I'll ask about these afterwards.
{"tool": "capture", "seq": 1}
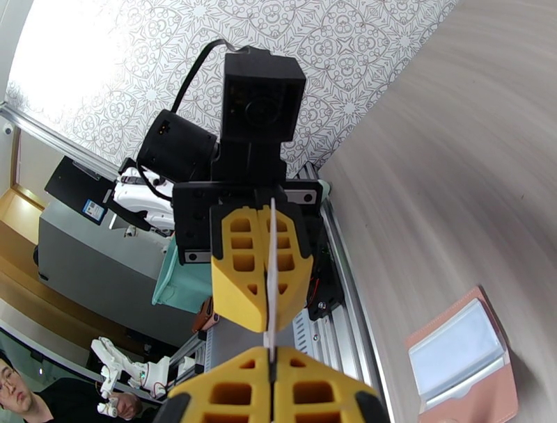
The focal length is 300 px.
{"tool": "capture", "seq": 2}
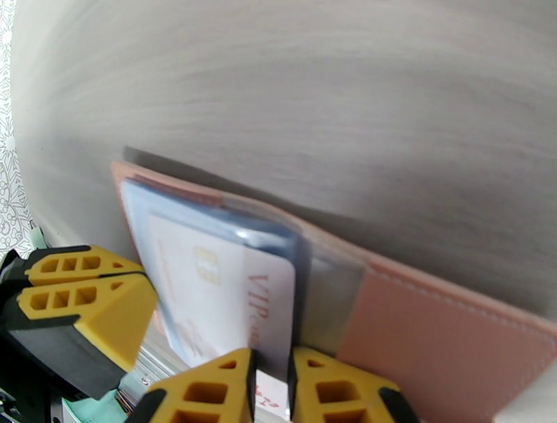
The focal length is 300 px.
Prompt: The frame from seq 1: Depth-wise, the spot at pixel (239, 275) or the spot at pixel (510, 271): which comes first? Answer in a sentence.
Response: Of the spot at pixel (239, 275) and the spot at pixel (510, 271), the shallower in depth is the spot at pixel (239, 275).

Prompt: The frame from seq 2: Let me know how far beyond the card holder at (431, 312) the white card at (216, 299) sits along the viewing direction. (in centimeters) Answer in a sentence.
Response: Seen from the camera, the white card at (216, 299) lies further off than the card holder at (431, 312) by about 3.3 cm.

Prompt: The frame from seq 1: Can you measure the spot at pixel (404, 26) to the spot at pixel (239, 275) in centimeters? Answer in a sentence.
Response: A straight line from the spot at pixel (404, 26) to the spot at pixel (239, 275) would be 69.0 cm long.

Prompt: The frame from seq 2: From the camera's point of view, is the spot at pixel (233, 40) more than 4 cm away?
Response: Yep.

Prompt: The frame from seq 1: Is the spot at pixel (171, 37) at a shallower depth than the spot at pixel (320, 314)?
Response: Nope.

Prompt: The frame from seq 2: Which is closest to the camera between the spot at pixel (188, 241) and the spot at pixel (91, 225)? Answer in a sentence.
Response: Weighing the spot at pixel (188, 241) against the spot at pixel (91, 225) for camera distance, the nearer is the spot at pixel (188, 241).

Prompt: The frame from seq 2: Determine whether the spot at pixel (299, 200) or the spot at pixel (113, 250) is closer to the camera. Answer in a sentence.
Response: Of the spot at pixel (299, 200) and the spot at pixel (113, 250), the shallower in depth is the spot at pixel (299, 200).

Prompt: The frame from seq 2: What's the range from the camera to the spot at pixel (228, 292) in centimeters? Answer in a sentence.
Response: The spot at pixel (228, 292) has a depth from the camera of 8.5 cm.

